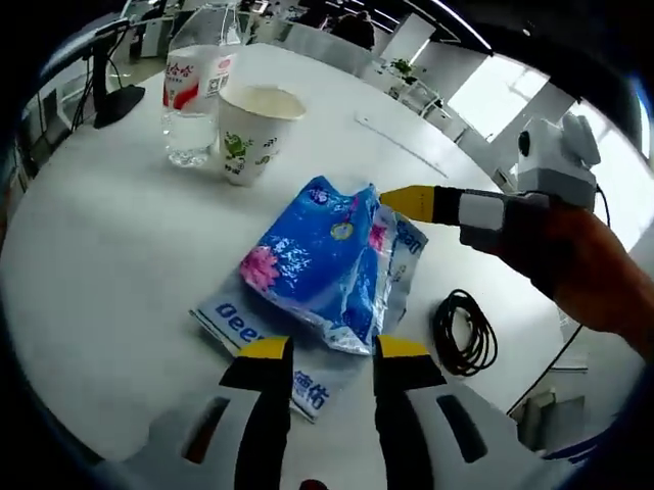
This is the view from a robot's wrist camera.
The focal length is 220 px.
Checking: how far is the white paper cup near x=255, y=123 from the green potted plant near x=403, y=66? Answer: The direct distance between the white paper cup near x=255, y=123 and the green potted plant near x=403, y=66 works out to 378.8 centimeters.
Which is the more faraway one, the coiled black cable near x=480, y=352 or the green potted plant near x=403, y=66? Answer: In this photo, of the coiled black cable near x=480, y=352 and the green potted plant near x=403, y=66, the more distant one is the green potted plant.
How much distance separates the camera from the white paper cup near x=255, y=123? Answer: In this image, the depth of the white paper cup near x=255, y=123 is roughly 12.8 centimeters.
